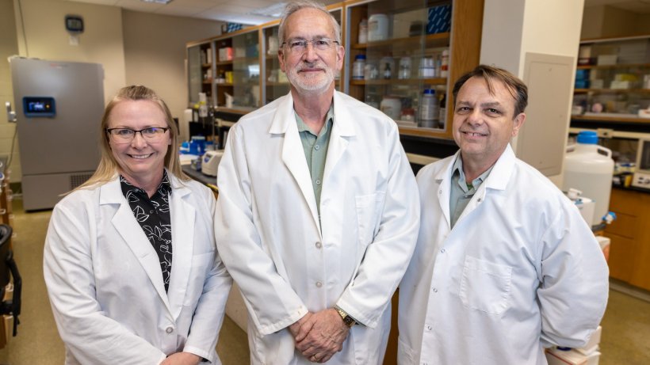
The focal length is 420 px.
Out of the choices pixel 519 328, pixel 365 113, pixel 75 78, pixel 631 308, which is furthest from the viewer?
pixel 75 78

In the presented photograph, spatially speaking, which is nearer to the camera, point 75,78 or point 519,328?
point 519,328

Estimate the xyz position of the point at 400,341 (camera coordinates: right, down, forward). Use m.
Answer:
(0.25, 0.52, 1.36)

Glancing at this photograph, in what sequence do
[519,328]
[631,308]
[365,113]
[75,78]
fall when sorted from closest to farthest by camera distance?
[519,328] → [365,113] → [631,308] → [75,78]

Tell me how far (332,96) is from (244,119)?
300mm

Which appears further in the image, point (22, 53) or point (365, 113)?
point (22, 53)

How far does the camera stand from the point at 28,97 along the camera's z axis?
4.66 meters

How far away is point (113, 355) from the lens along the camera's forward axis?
1089mm

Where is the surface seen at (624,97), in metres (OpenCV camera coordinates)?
(3.11, -0.88, 4.36)

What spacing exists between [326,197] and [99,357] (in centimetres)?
73

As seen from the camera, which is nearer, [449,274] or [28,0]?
[449,274]

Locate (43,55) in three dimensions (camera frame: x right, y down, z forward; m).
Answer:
(-3.57, -1.62, 5.33)

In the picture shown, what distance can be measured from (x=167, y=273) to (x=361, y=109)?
2.57ft

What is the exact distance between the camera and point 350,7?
109 inches

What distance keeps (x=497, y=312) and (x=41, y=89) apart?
5308 millimetres

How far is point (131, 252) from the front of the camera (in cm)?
113

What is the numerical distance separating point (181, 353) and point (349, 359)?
503 mm

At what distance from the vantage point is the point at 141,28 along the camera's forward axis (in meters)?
6.18

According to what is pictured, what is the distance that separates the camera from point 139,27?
243 inches

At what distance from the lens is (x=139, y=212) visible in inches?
46.6

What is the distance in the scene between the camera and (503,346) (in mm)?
1143

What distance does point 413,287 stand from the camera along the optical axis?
4.34 feet

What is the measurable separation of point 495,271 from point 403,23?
2.00 meters
